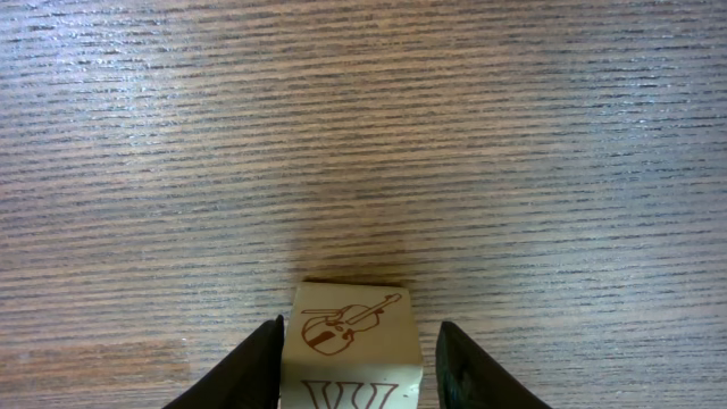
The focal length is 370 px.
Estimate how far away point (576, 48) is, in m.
0.085
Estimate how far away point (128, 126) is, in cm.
8.9
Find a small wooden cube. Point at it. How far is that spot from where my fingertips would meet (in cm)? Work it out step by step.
Where the fingertips would meet: at (359, 338), depth ≈ 9.5 cm
Small wooden cube: at (352, 351), depth ≈ 8.3 cm
Ahead = object depth - fingertip depth = 8.3 - 9.5 = -1.2 cm
Right of the fingertips ≈ -0.1 cm
Down from the fingertips ≈ -0.1 cm
Total distance = √(ahead² + right² + down²) = √((-1.2)² + (-0.1)² + (-0.1)²) = 1.2 cm
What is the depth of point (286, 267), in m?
0.103
